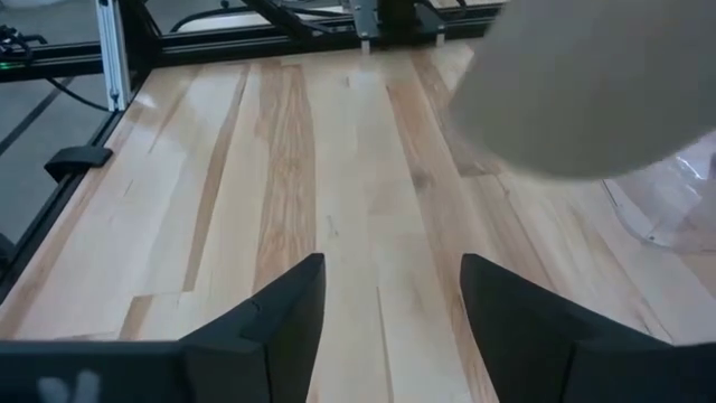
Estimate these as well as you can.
**Question:** Check whether pixel x=455, y=35 lies at a greater depth than pixel x=170, y=337.
(a) No (b) Yes
**Answer:** b

**Question:** Checking: how far is pixel x=234, y=33 from pixel x=170, y=337?
(a) 32.0 cm (b) 46.2 cm (c) 22.2 cm
**Answer:** b

**Question:** What's the distance from my viewpoint to pixel x=552, y=208?
(a) 29.8 cm (b) 18.8 cm
**Answer:** a

**Question:** Which one is closer up, pixel x=25, y=290 or pixel x=496, y=352?
(a) pixel x=496, y=352 (b) pixel x=25, y=290
**Answer:** a

